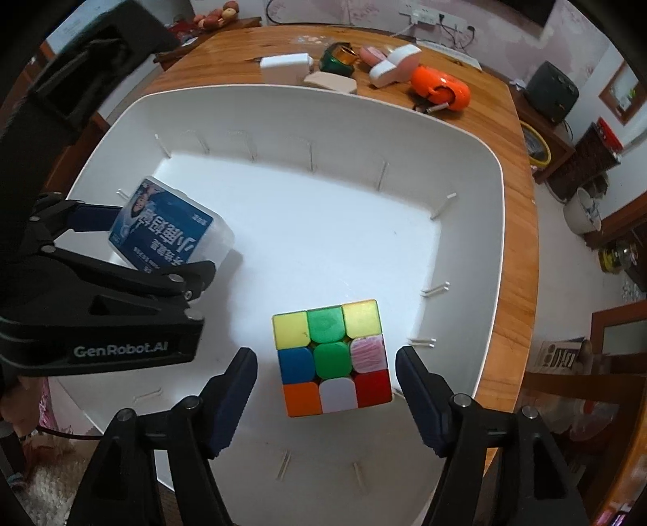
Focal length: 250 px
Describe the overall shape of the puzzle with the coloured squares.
A cube
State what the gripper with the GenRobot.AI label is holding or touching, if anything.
A small container with a blue label
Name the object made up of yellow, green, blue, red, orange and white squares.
A puzzle cube
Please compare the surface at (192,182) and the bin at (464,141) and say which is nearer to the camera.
bin at (464,141)
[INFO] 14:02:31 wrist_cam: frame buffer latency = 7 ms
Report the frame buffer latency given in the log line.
The frame buffer latency is 7 ms.
